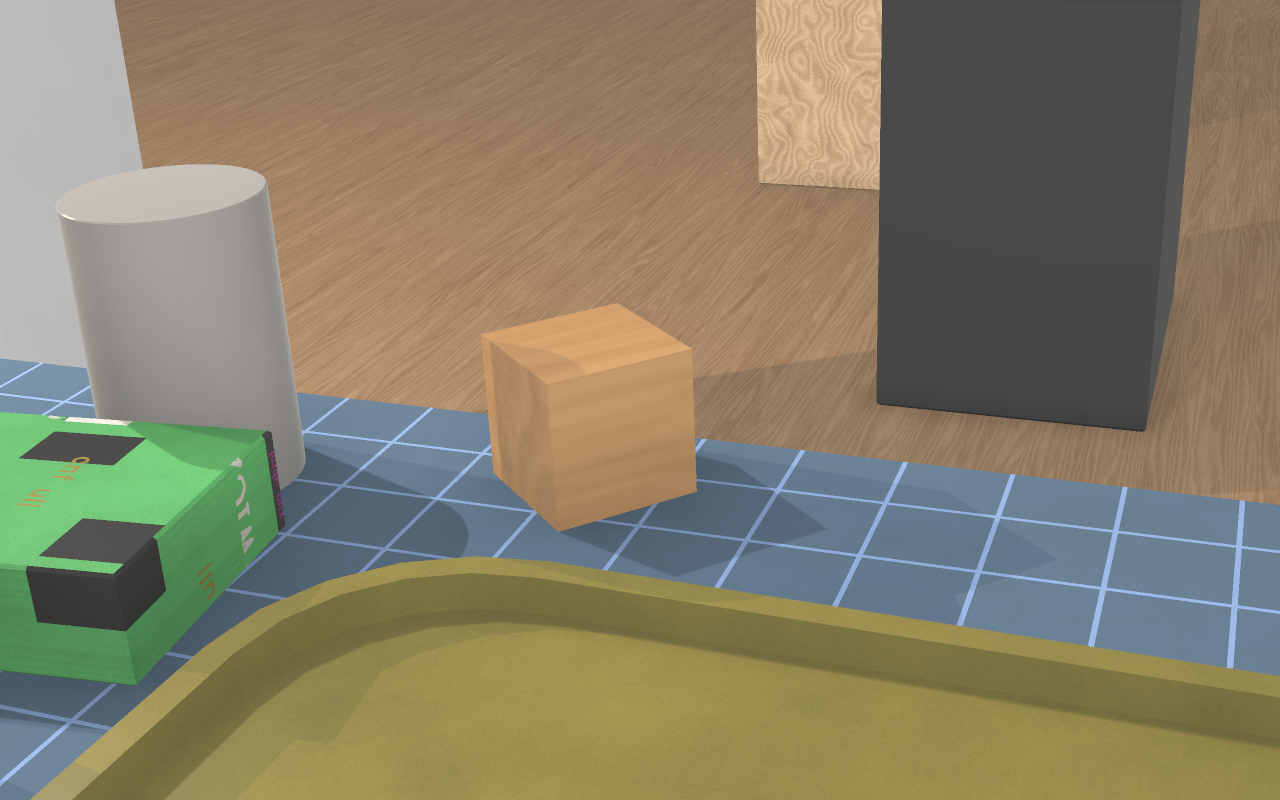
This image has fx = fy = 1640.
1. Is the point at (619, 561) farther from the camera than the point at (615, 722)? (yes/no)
Yes
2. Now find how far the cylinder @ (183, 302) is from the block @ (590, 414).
Approx. 10.2 cm
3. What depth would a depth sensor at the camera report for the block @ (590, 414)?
Approx. 39.5 cm
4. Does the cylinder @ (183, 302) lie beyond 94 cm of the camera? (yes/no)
No
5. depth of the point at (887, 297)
Approx. 190.9 cm
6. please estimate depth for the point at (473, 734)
Approx. 32.1 cm
